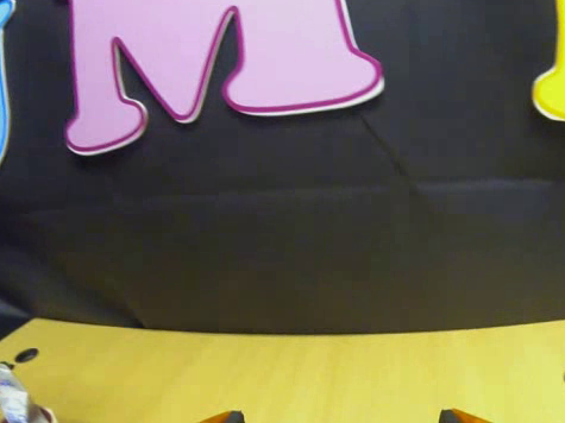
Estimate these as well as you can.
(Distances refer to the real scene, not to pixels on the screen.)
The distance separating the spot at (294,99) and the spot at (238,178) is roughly 111mm.
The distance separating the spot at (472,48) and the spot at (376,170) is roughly 168mm.
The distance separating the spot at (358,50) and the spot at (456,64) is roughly 91mm.
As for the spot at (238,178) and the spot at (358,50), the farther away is the spot at (238,178).
